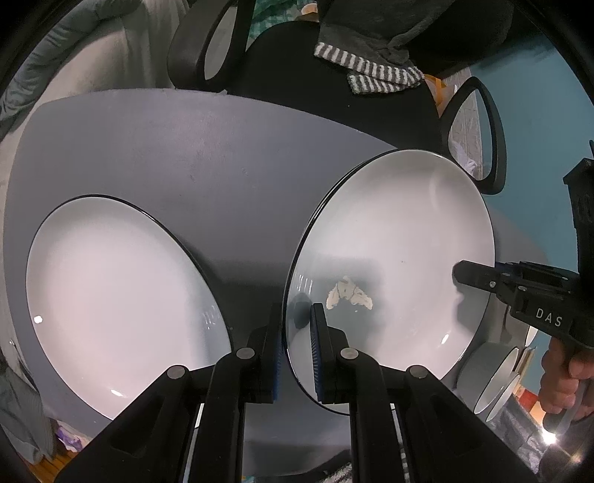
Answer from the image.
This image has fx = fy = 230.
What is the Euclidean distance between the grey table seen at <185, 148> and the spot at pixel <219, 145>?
My estimate is 2.1cm.
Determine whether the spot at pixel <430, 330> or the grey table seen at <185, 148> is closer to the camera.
The grey table seen at <185, 148>.
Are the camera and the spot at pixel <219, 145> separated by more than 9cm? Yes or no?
yes
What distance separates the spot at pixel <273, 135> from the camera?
That's 12.4cm.
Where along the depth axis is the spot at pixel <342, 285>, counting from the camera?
Maybe 12.9cm.
